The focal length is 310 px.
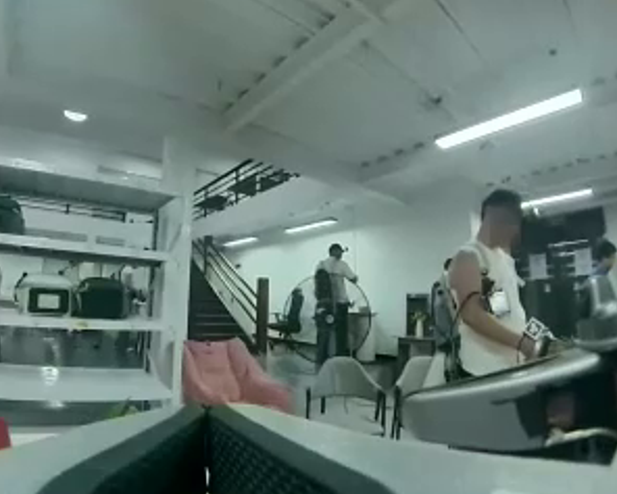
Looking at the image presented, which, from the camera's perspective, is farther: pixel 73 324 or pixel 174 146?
pixel 174 146

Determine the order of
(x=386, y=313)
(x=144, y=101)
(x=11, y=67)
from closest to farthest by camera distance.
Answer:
(x=11, y=67), (x=144, y=101), (x=386, y=313)

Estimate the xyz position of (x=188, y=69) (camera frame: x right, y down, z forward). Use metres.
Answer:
(-0.870, -1.430, 2.172)

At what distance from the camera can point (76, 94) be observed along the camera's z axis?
1.882 m

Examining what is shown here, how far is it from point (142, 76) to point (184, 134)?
634mm

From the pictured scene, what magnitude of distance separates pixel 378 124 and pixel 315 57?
1422 mm

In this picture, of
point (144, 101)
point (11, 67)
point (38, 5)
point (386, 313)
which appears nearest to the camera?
point (38, 5)

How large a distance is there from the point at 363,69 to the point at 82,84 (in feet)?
7.459

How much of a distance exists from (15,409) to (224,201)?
6.089 m

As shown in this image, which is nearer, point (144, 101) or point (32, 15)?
point (32, 15)

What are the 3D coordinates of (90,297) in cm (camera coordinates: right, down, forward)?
(-121.3, 29.3, 147.3)

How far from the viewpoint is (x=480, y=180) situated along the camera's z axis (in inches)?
189.62

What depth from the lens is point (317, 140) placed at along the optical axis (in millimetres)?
3544

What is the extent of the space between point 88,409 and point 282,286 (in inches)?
199.16

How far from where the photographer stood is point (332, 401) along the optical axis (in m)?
2.744

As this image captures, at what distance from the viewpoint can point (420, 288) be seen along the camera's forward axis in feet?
16.416

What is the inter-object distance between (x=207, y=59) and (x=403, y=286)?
431.6 centimetres

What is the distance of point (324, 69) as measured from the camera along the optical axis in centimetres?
238.2

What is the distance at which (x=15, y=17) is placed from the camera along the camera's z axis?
1174 millimetres

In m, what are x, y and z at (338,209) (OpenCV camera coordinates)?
(0.576, -0.702, 6.077)

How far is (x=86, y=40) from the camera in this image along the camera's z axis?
1596 millimetres

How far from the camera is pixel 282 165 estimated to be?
3.428 metres

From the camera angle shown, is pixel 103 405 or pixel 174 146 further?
pixel 174 146
